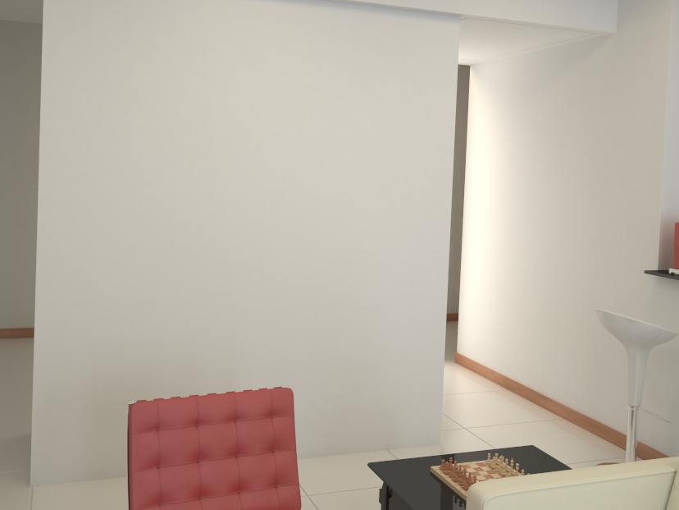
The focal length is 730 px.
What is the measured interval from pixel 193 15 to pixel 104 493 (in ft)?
8.63

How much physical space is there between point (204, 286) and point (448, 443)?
197 cm

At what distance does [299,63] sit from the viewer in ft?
13.8

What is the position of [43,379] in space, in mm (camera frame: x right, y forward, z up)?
(-1585, 3912, -666)

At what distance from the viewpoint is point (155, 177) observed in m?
3.99

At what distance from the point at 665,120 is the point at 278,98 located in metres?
2.42

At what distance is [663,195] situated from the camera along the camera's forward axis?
4.60 metres

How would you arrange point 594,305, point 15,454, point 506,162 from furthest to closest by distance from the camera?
point 506,162 > point 594,305 > point 15,454

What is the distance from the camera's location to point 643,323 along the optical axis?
13.5ft

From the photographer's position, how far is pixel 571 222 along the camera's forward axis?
539 cm

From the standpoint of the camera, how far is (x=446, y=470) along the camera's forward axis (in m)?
3.33

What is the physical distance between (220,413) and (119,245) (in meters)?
1.37

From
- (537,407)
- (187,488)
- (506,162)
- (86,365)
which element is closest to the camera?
(187,488)

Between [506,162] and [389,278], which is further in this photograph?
[506,162]

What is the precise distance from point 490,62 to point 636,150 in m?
1.93

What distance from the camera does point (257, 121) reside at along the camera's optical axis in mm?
4156

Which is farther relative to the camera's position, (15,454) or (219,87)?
(15,454)

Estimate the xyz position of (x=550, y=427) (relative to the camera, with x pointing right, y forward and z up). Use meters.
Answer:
(1.49, 5.32, -1.21)

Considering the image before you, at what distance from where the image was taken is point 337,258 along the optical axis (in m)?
4.45

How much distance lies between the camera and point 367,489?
13.7 feet

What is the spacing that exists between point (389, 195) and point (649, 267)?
173 cm

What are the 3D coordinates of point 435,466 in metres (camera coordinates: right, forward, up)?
(0.43, 3.40, -0.95)

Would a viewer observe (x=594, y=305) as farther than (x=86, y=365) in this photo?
Yes
